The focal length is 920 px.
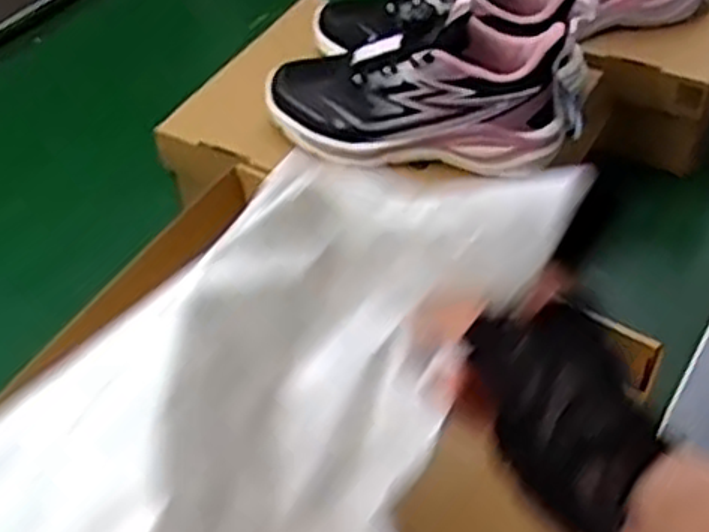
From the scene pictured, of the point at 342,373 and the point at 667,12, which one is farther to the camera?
the point at 667,12

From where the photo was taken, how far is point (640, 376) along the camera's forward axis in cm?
50.9

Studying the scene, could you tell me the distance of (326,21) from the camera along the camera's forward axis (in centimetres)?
78.3

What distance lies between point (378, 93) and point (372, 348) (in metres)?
0.308

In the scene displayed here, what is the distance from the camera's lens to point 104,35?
155.4 centimetres

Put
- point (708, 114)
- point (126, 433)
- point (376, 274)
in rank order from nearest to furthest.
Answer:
point (126, 433)
point (376, 274)
point (708, 114)

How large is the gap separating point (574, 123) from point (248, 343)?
1.309 ft

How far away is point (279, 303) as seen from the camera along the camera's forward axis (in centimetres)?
38.9

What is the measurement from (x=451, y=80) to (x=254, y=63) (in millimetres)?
220

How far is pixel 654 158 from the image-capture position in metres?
0.842

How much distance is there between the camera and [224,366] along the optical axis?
1.234 ft

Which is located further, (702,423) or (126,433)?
(702,423)

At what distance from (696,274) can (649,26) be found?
24.6 centimetres

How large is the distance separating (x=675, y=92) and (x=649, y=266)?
20.5cm

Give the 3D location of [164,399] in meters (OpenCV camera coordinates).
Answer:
(-0.072, 0.050, 0.359)

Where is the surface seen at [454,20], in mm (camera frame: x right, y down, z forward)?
(70, -173, 637)

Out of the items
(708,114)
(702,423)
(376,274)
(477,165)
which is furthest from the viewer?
(702,423)

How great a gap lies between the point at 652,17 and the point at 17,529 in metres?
0.676

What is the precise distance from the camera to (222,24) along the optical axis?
4.950 ft

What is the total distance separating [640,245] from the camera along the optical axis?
0.902 metres

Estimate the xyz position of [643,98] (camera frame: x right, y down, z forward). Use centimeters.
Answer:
(25.6, -14.8, 79.7)

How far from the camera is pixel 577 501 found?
0.344 m

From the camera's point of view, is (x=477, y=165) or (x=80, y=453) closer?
(x=80, y=453)
